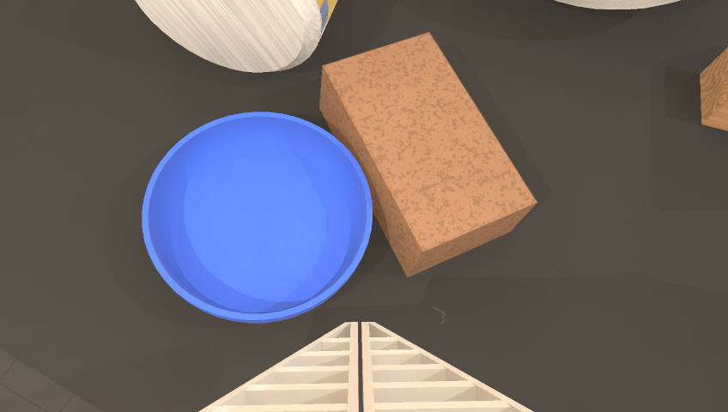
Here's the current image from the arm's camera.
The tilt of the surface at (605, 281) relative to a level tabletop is 0 degrees.
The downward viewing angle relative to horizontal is 65 degrees.
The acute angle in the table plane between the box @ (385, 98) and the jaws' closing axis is 65 degrees.
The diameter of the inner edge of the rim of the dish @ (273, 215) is 2.4 inches.
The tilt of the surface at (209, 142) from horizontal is 76 degrees.
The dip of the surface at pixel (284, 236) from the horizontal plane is 0 degrees.
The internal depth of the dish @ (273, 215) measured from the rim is 0.5 inches.
